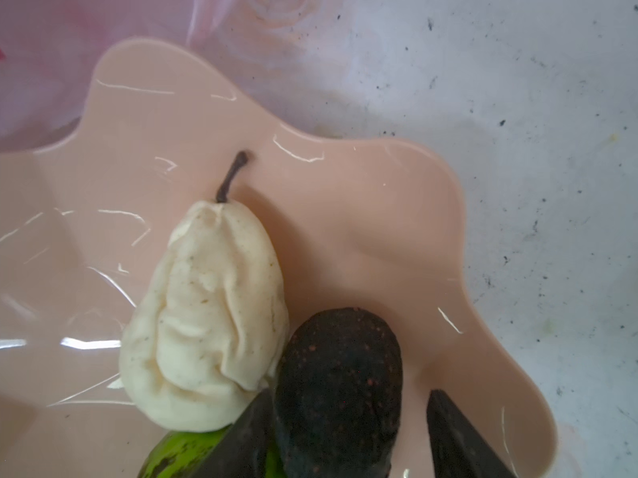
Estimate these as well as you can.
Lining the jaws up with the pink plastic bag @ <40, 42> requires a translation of 16.7 centimeters left and 11.7 centimeters up.
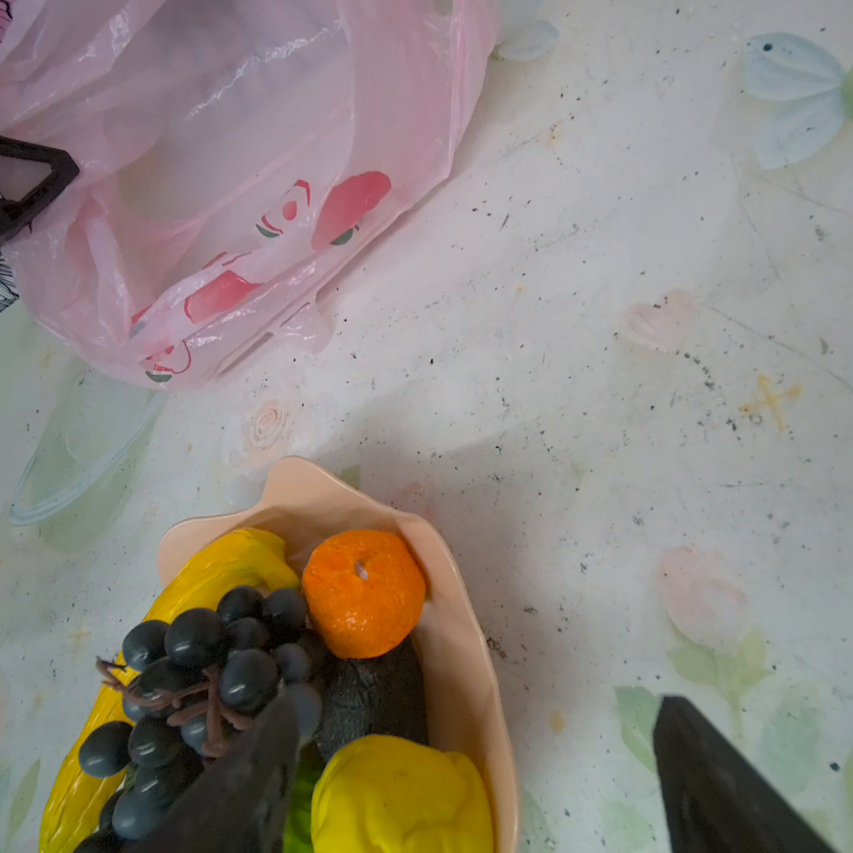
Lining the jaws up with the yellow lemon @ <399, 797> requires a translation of 2.8 centimeters left and 8.6 centimeters down.
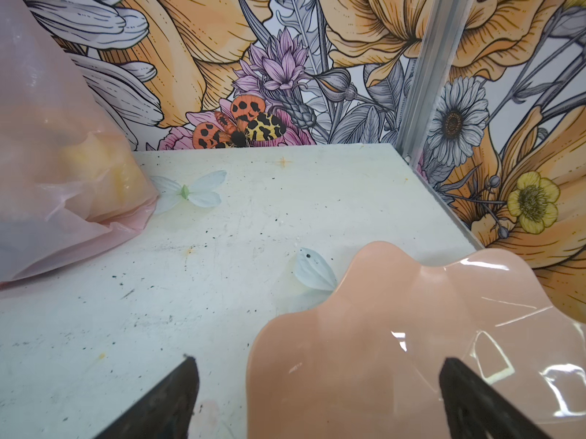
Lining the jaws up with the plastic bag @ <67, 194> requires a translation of 21.8 centimeters left and 1.9 centimeters up.
